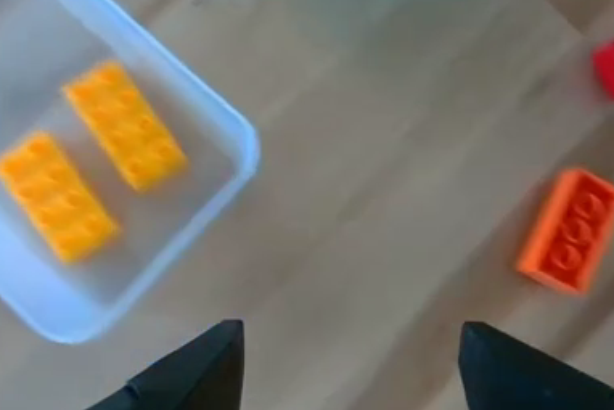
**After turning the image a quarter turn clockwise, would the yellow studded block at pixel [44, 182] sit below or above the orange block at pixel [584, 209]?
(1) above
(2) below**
1

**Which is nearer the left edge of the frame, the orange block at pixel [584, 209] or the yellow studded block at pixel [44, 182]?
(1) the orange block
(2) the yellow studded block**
2

